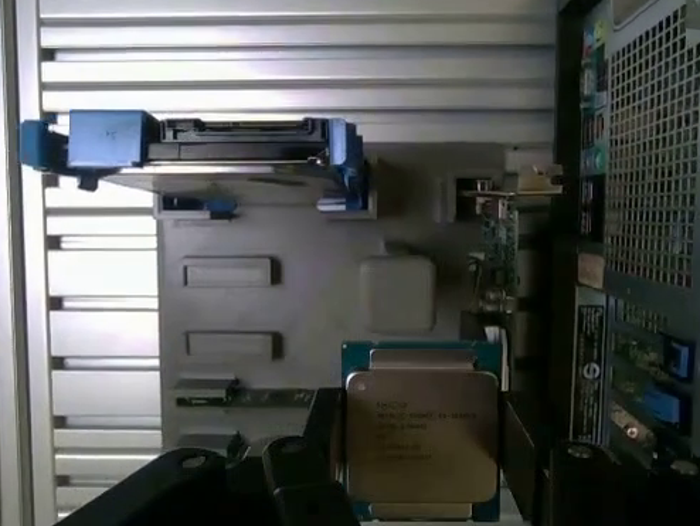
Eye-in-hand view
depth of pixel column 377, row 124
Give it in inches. 13.7 inches
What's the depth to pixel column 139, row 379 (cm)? 37.0 centimeters
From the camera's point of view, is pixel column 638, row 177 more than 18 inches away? no
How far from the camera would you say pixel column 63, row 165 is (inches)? 8.1 inches
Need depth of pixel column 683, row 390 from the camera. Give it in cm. 21.0 centimeters
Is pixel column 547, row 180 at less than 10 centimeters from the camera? no
